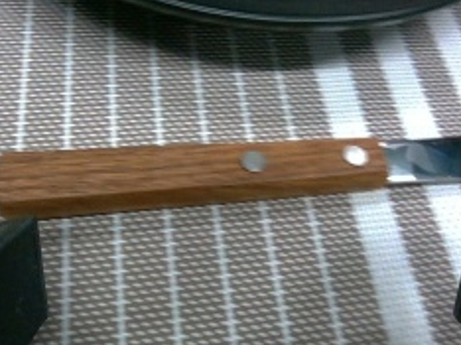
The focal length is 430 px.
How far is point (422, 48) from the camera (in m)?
0.143
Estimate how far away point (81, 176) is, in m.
0.102
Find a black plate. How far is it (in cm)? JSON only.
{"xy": [308, 6], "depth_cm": 11.8}
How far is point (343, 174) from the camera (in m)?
0.110
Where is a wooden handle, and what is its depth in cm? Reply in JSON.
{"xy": [64, 184], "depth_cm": 10.1}
